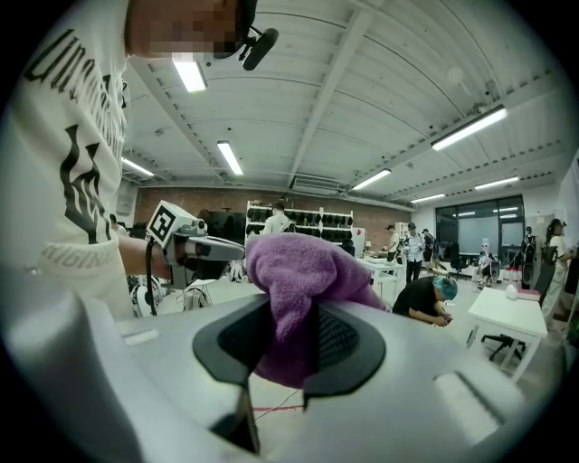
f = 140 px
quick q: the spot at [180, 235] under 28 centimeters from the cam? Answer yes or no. Yes.
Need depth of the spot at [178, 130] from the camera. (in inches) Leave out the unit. 63.7
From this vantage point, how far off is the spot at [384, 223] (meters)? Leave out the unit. 4.711
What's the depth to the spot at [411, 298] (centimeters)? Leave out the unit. 109.7
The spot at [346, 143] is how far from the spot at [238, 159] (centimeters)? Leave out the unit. 250.9
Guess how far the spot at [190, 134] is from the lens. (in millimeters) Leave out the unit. 1886
